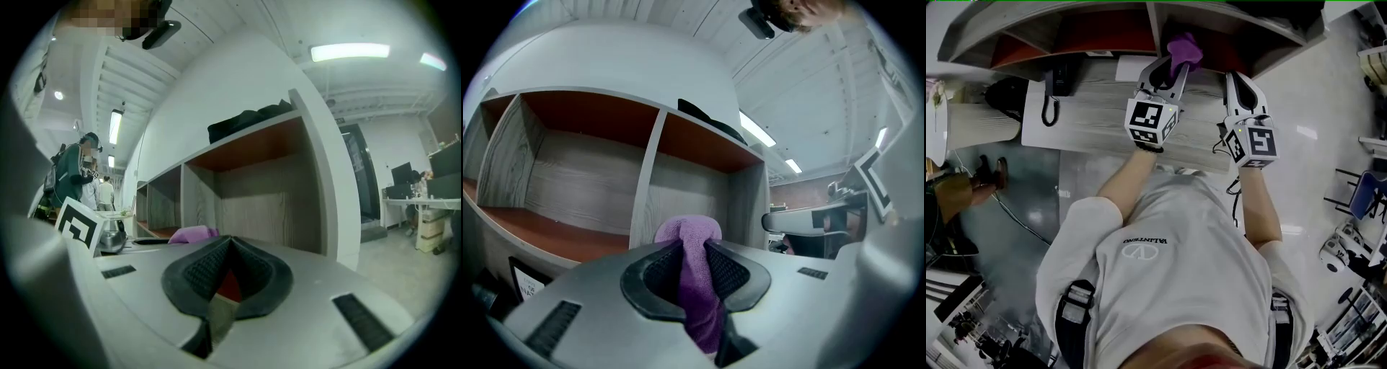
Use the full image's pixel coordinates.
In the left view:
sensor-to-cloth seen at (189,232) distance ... 15.7 centimetres
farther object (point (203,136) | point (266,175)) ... Point (203,136)
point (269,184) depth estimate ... 25.7 centimetres
